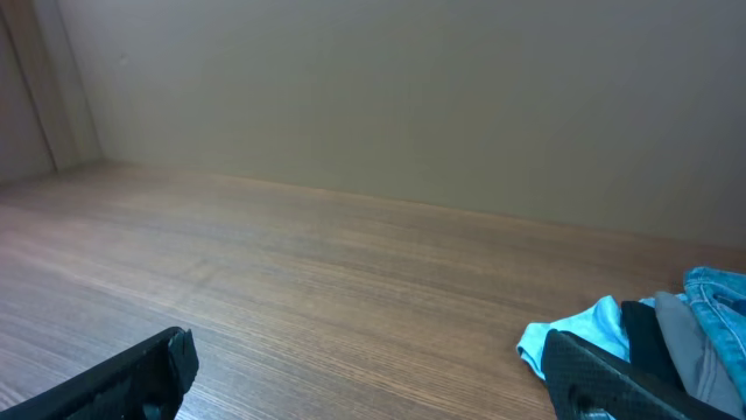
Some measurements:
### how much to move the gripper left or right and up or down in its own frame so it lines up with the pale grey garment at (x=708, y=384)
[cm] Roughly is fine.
Go 24 centimeters to the right and 16 centimeters down.

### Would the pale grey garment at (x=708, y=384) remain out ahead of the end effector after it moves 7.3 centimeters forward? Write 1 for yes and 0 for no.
1

